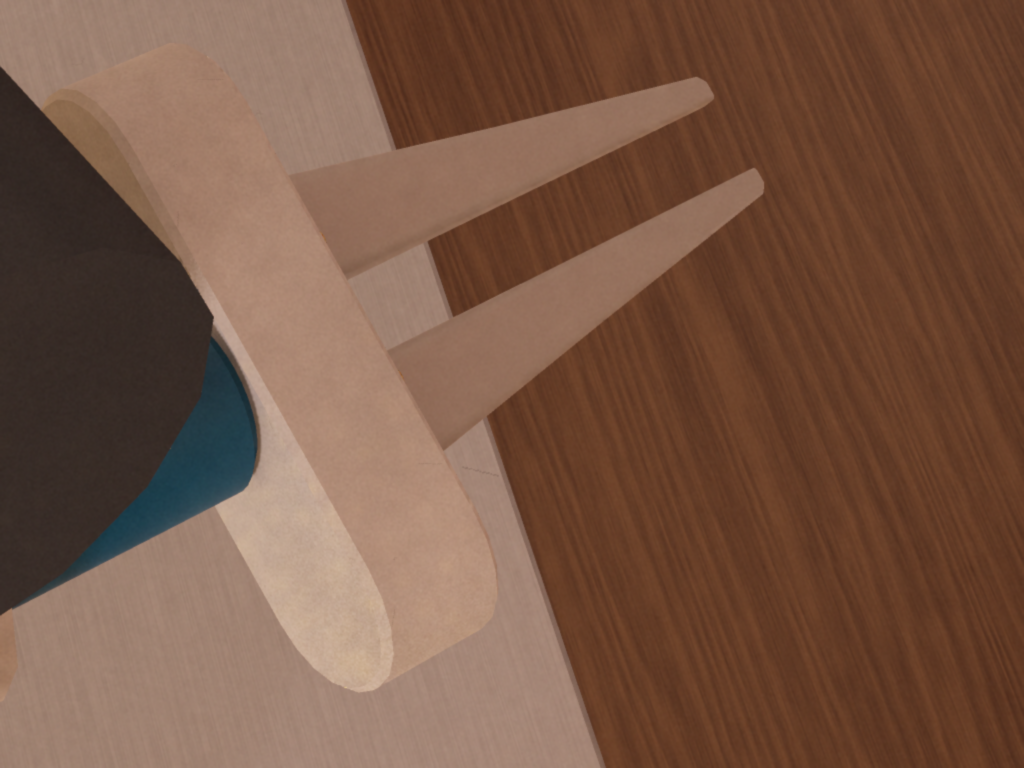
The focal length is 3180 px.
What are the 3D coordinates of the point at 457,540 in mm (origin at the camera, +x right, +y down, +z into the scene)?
(-11, 33, 667)

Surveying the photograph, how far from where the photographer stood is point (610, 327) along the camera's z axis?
200.0 centimetres

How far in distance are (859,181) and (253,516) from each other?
4.648 feet

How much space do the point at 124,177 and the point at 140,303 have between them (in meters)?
0.15

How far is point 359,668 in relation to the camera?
2.209 ft

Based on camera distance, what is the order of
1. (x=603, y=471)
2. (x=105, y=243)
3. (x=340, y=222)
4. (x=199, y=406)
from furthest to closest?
(x=603, y=471)
(x=340, y=222)
(x=199, y=406)
(x=105, y=243)

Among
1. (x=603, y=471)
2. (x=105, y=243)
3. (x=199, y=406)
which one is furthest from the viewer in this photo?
(x=603, y=471)

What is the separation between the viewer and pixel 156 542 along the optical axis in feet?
3.41

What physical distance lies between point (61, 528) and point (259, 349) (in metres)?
0.11

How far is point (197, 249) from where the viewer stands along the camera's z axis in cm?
66.1

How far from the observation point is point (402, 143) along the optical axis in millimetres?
2074

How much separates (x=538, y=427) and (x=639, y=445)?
6.3cm

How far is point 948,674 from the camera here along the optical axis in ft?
6.15

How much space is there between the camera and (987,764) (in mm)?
1843

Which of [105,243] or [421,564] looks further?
[421,564]

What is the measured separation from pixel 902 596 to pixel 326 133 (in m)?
0.86

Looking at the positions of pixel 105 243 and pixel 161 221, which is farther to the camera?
pixel 161 221

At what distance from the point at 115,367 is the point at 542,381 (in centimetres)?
144.8

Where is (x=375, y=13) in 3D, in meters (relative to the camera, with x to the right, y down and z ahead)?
(-0.091, -0.248, 2.131)

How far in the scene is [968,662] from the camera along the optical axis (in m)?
1.88

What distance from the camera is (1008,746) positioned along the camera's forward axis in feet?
6.07

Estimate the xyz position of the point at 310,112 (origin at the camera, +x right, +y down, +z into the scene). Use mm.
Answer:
(-72, -97, 1134)
